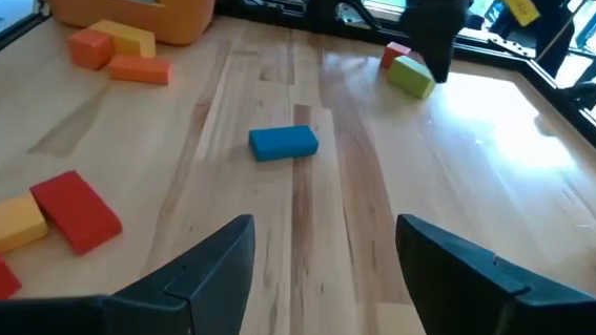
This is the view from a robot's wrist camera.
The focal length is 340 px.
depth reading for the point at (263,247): 25 centimetres
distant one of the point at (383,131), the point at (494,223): the point at (383,131)
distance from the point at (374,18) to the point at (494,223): 39 centimetres
